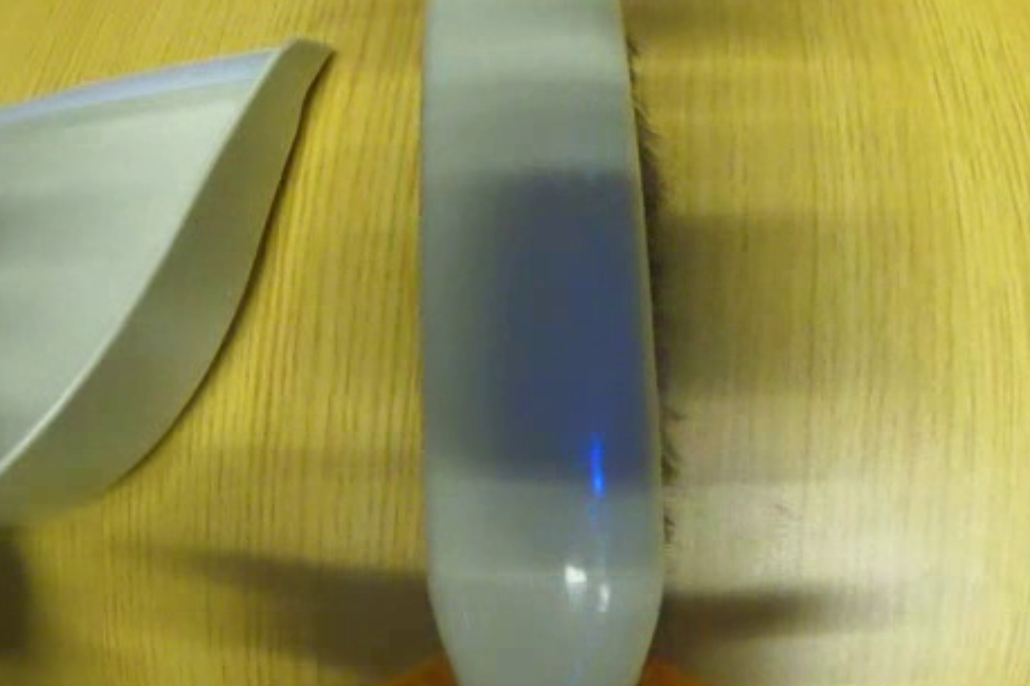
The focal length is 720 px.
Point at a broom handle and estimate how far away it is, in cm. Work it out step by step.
Location: (536, 343)
Edge pixels: (429, 555), (662, 547)
Apparent size = √((662 - 429)² + (555 - 547)²) = 233 px
Actual size ≈ 3.6 cm
Depth = focal length × actual size / apparent size = 720 × 3.6 / 233 = 11.1 cm
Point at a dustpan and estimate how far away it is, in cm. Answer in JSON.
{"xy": [14, 286], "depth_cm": 17.1}
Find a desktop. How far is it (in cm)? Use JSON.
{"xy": [1008, 205], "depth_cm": 13.6}
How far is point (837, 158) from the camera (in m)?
0.144
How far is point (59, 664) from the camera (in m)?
0.159
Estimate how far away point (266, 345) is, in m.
0.159
